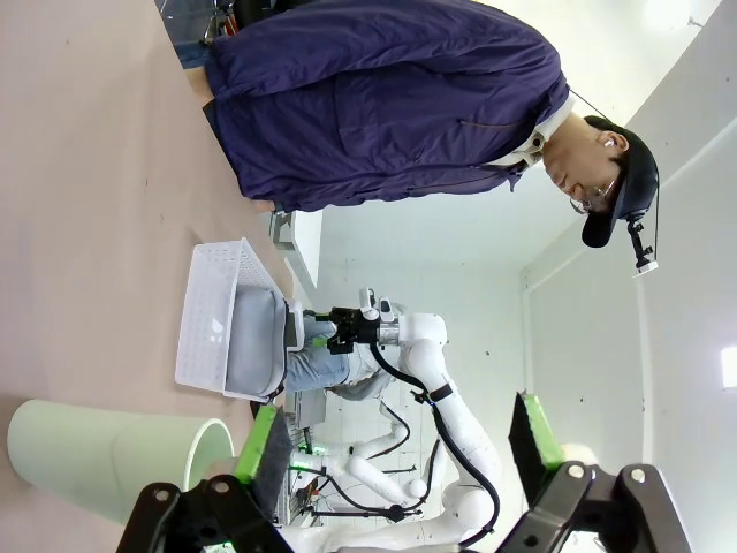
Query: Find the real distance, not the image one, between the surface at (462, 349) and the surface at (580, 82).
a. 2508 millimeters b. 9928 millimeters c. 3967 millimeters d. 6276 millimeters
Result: a
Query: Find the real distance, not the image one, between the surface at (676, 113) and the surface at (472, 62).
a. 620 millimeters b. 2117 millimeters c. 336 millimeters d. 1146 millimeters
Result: b
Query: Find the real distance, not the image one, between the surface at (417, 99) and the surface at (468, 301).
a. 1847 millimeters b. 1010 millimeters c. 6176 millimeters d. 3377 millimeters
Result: d
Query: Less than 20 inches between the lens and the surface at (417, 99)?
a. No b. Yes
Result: a
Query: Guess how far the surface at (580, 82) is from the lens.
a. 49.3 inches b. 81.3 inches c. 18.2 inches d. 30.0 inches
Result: b
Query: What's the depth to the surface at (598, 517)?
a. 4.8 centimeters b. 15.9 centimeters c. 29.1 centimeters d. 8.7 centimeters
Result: d
